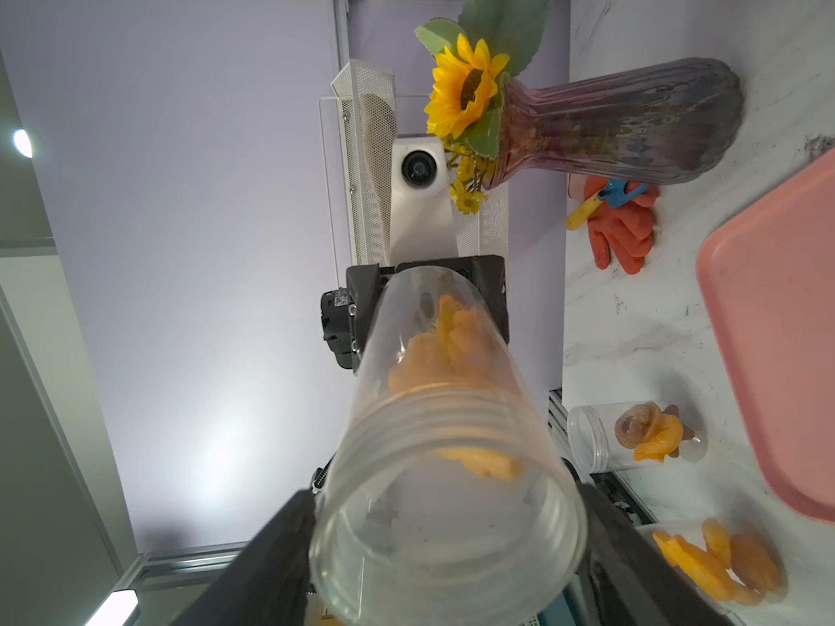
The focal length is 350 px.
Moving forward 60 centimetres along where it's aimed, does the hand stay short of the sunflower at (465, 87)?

No.

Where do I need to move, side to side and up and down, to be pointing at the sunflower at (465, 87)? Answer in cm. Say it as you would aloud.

Right by two centimetres, up by eleven centimetres.

